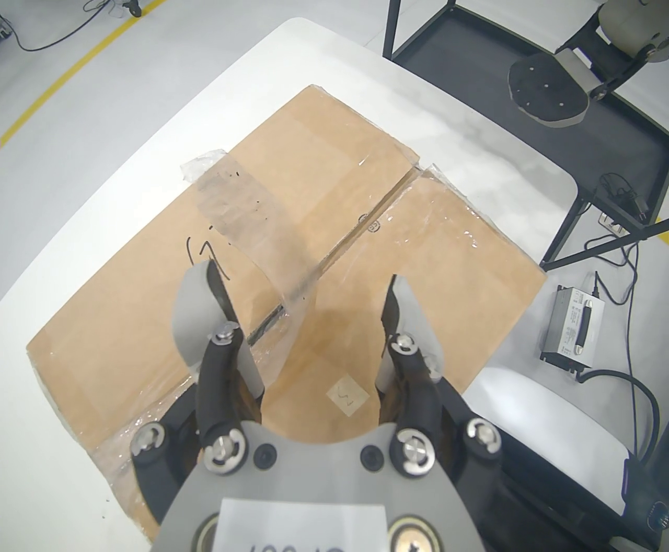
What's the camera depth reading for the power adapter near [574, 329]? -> ~789mm
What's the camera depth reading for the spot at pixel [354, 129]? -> ~194mm
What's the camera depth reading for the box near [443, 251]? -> ~173mm
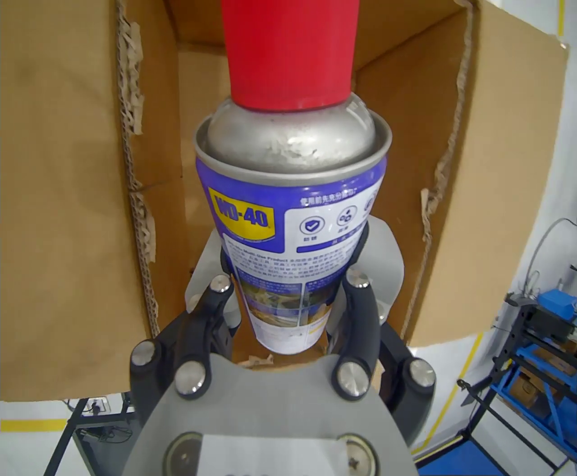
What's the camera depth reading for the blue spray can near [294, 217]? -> ~63mm
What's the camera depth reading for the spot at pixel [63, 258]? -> ~114mm
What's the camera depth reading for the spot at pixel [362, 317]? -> ~73mm
